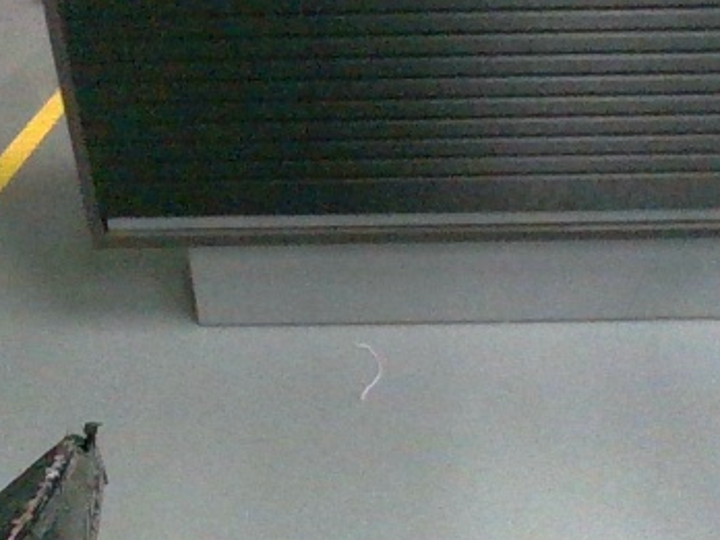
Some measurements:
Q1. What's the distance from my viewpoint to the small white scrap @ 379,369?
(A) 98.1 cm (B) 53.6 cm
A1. A

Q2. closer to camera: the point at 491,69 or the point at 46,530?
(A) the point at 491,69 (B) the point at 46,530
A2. B

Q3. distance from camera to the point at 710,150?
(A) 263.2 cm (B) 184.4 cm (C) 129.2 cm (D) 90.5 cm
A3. D

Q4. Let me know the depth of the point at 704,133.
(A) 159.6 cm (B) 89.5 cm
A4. B

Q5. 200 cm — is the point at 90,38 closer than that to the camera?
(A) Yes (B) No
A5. A

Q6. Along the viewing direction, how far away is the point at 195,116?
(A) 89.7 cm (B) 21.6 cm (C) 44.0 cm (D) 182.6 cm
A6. A

